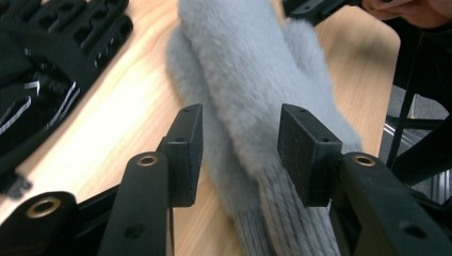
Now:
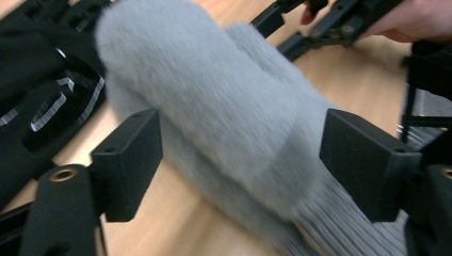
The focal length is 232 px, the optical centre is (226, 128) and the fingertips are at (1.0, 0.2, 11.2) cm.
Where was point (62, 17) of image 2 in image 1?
[32, 17]
